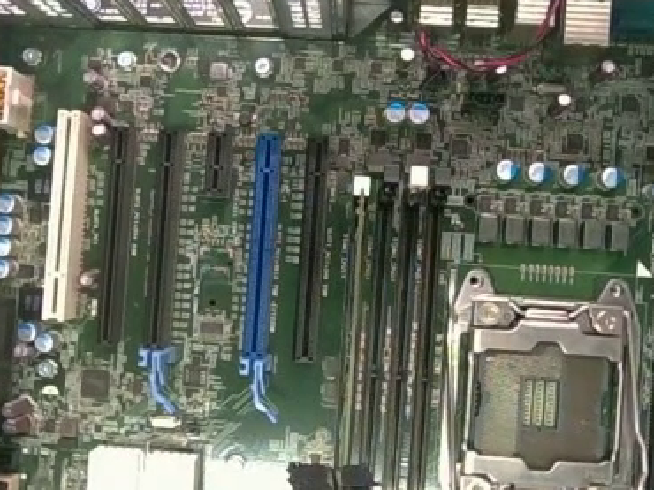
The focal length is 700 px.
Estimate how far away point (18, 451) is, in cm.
29.2
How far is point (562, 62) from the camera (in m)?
0.283
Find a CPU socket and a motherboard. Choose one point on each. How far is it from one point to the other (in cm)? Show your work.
CPU socket: at (548, 425), depth ≈ 27.6 cm
Motherboard: at (485, 290), depth ≈ 28.1 cm
Difference in the image plane ≈ 5.9 cm
Depth difference = 28.1 - 27.6 = 0.5 cm
Total distance = sqrt(difference in the image plane^2 + depth difference^2) = sqrt(5.9^2 + 0.5^2) = 5.9 cm
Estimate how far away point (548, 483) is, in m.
0.275
